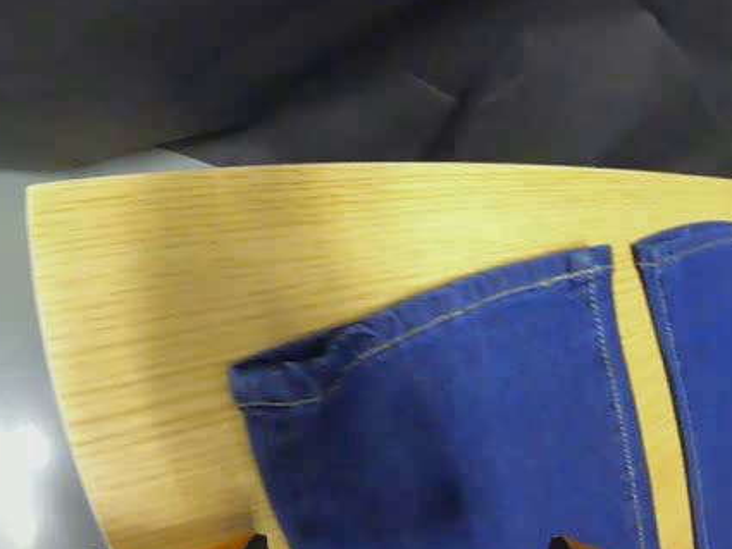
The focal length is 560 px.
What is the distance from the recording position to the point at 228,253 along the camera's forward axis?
0.176 m

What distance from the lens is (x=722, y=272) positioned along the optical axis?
35.3 cm

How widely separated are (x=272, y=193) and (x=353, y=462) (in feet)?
0.353

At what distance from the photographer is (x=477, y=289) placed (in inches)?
8.57

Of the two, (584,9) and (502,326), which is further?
(584,9)

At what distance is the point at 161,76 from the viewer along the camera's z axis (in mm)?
637

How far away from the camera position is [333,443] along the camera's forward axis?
0.169 m

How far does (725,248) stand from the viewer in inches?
14.44

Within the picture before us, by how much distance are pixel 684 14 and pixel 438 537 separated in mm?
751

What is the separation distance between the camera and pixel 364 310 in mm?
195

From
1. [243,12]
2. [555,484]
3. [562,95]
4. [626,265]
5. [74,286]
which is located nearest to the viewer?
[74,286]

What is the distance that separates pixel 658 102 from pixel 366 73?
0.437m

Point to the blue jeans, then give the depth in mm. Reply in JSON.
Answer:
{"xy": [500, 448], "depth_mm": 201}

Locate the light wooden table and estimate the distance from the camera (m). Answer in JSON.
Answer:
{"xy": [136, 274], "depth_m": 0.160}

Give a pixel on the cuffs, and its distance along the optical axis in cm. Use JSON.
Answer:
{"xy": [409, 322], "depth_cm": 19.7}

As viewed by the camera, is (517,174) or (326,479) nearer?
(326,479)

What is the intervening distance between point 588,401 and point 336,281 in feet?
0.449

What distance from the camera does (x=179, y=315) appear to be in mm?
163

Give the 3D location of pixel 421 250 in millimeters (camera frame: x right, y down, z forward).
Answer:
(21, -11, 215)

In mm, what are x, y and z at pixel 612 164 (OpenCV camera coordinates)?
(378, -202, 783)
